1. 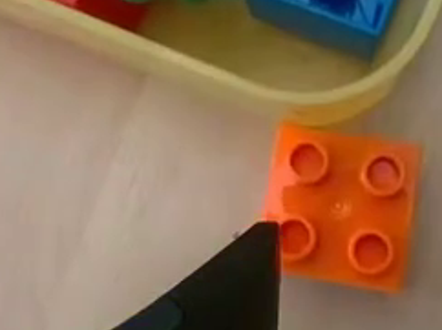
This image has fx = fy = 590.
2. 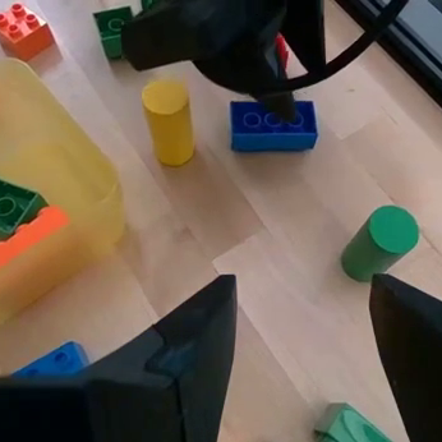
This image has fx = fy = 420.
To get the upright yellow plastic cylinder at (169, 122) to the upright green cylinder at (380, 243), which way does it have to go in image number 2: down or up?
down
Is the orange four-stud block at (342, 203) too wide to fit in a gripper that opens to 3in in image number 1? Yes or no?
no
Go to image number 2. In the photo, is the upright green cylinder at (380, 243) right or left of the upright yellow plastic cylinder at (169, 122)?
right
